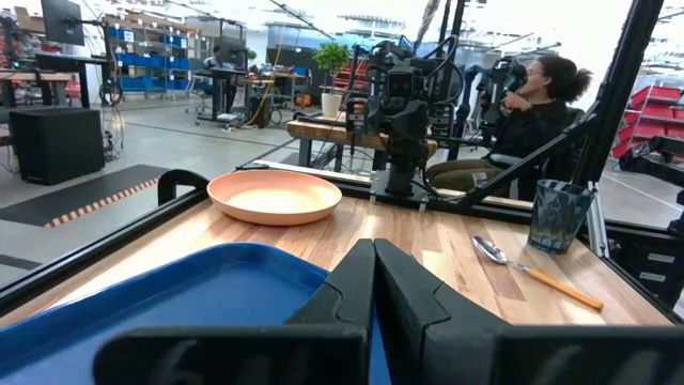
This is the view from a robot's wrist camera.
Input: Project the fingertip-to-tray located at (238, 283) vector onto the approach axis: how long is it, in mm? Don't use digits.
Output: two hundred sixty-two millimetres
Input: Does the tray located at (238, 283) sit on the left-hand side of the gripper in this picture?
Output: yes
